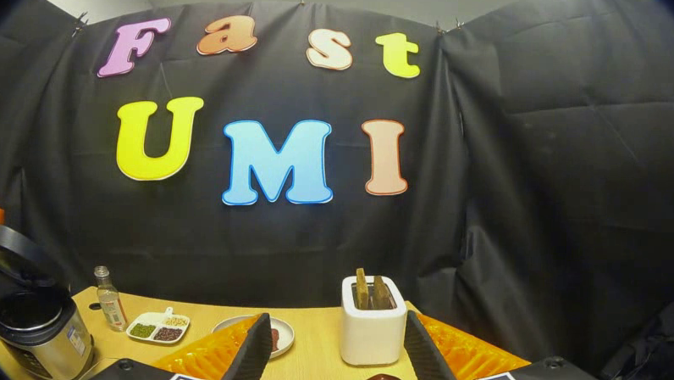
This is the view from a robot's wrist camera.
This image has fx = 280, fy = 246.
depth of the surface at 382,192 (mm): 1023
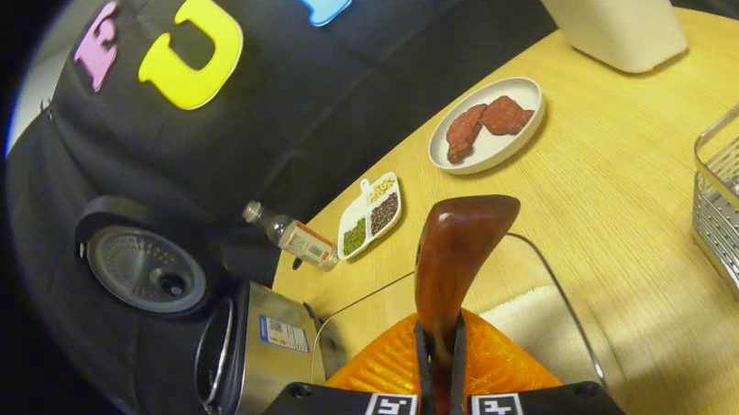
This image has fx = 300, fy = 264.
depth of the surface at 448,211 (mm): 91
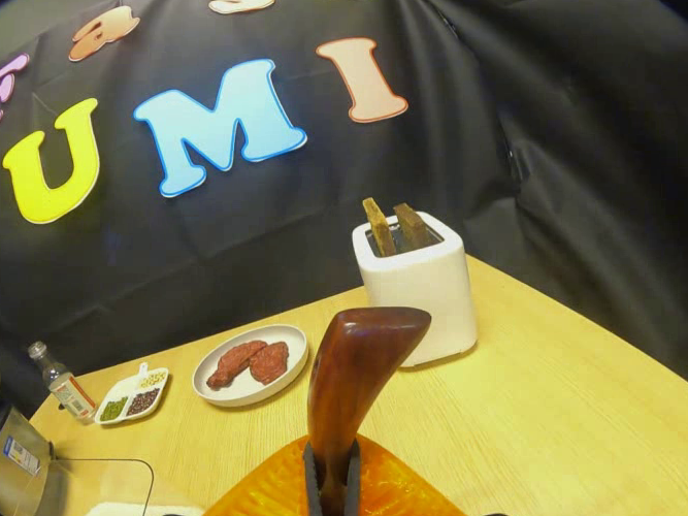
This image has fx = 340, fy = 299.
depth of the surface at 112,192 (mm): 669
